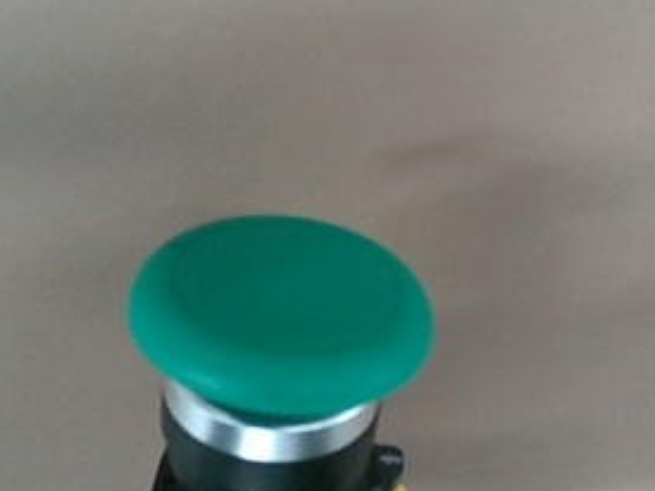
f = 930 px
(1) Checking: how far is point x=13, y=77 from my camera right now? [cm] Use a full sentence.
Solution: The range from the camera to point x=13, y=77 is 16.3 cm.
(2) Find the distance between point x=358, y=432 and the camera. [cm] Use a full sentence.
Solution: The scene depth at point x=358, y=432 is 12.4 cm.
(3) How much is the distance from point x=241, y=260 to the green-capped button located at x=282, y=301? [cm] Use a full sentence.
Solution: distance from point x=241, y=260 to the green-capped button located at x=282, y=301 is roughly 1.0 cm
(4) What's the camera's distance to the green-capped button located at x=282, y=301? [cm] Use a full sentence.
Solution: Seen from the camera, the green-capped button located at x=282, y=301 lies at a depth of 12.2 cm.
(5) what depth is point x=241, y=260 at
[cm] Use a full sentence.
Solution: From the lens, point x=241, y=260 is about 12.8 cm away.
